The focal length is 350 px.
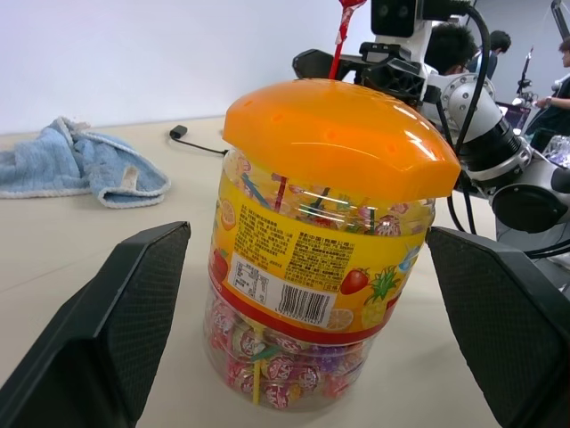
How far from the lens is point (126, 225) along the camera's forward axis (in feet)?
1.177

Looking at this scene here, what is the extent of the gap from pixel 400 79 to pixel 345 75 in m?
0.048

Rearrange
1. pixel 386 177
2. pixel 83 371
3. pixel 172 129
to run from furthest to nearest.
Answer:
pixel 172 129
pixel 386 177
pixel 83 371

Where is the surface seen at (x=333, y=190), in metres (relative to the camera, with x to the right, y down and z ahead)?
(0.019, -0.010, 0.137)

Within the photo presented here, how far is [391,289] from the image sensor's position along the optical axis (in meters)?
0.165

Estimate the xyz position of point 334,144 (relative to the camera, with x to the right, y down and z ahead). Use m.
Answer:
(0.018, -0.026, 0.129)

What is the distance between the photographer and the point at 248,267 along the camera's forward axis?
0.161 m

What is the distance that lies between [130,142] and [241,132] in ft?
1.605

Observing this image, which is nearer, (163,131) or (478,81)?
(478,81)

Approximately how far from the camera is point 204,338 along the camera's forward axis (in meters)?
0.230

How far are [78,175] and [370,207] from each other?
0.375m

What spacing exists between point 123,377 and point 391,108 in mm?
138

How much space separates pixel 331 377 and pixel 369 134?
132mm

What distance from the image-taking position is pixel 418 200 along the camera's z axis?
0.140 meters

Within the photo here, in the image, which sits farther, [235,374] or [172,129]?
[172,129]

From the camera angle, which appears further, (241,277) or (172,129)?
(172,129)

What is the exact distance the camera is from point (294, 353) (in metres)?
0.173

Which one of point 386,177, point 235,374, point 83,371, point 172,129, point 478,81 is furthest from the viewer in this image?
point 172,129

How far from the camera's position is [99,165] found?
1.338 ft

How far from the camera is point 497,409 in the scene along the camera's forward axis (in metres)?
0.070

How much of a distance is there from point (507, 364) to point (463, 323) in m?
0.016

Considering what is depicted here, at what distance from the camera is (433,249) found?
10.4 centimetres

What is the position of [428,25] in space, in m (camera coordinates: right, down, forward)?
(0.115, -0.152, 0.276)
